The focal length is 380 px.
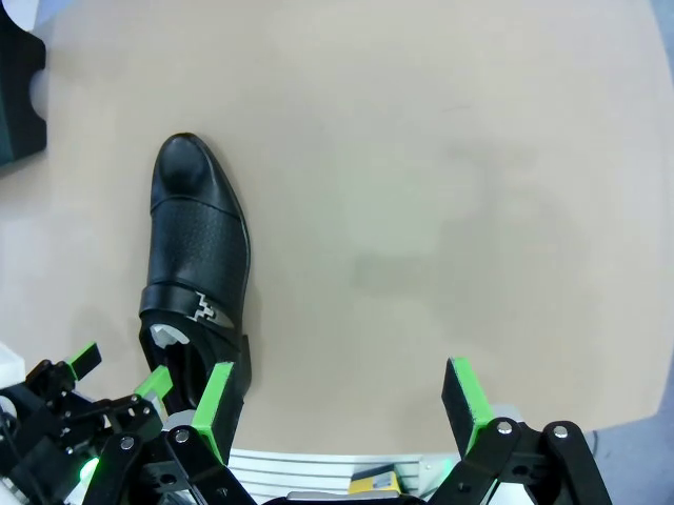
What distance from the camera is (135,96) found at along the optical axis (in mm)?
345

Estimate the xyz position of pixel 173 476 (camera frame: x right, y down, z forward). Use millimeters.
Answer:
(-44, 58, 85)

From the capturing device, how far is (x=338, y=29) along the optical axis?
0.30m

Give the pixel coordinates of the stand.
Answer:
(16,100)

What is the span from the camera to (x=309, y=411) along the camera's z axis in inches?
14.84

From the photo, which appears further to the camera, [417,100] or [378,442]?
[378,442]

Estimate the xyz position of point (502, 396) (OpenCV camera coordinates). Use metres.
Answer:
(0.165, 0.137, 0.342)

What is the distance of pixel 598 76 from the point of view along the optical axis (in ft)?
0.89

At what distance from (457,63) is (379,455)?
0.40 m

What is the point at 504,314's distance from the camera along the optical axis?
32.8 centimetres

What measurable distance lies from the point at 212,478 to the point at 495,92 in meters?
0.34

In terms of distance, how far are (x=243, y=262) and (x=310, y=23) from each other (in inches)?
9.09

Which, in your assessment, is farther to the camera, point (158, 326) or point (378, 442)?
point (378, 442)

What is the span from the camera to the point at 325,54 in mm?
311

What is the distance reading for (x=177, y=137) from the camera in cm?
31.7

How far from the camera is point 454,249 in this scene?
0.33 m

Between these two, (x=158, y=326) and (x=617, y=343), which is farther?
(x=617, y=343)

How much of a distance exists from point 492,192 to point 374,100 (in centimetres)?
13.0
